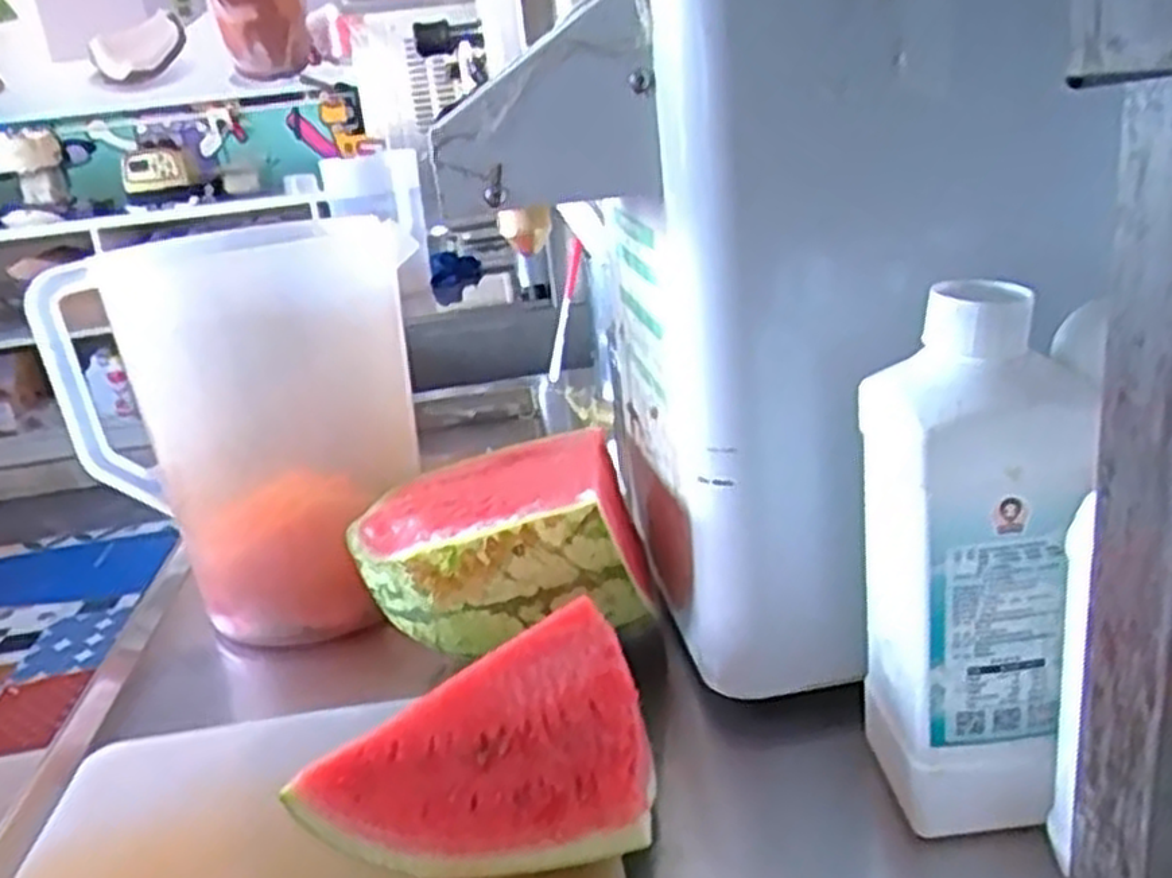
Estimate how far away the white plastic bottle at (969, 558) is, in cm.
41.1
